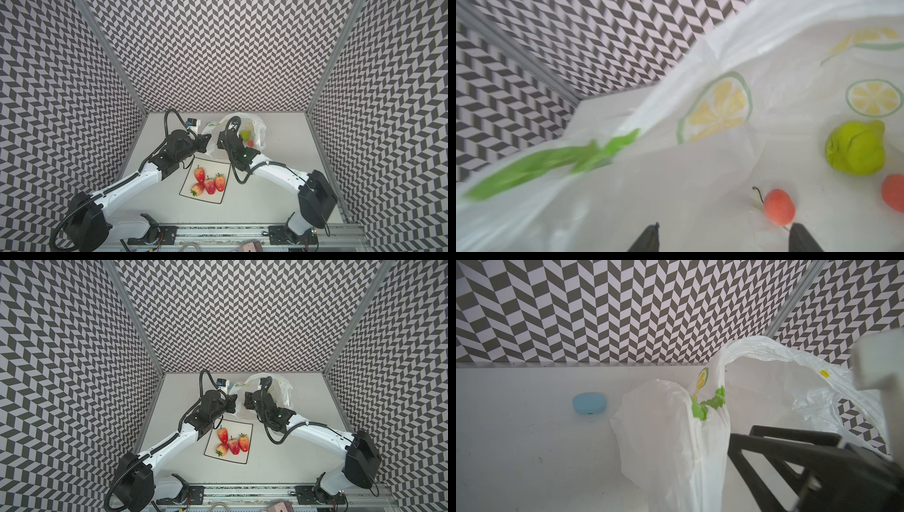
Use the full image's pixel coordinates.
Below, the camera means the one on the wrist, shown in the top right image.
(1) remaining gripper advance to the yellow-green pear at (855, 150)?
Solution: 142 millimeters
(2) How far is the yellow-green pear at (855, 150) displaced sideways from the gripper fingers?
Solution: right: 172 millimeters
